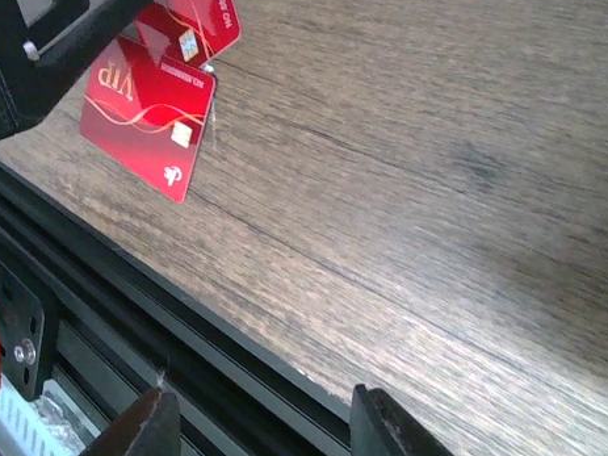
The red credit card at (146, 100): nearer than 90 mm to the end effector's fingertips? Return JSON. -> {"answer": false}
